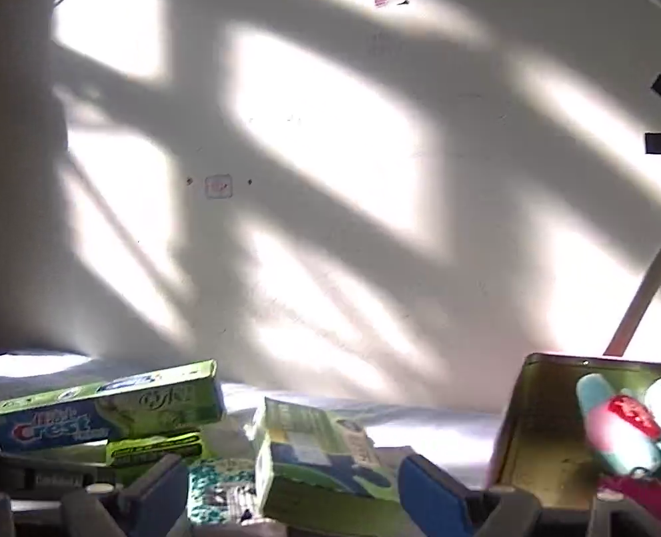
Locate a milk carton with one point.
Not in view
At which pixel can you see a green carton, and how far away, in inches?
<321, 465>, 10 inches
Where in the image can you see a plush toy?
<641, 425>
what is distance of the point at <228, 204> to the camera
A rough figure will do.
20 inches
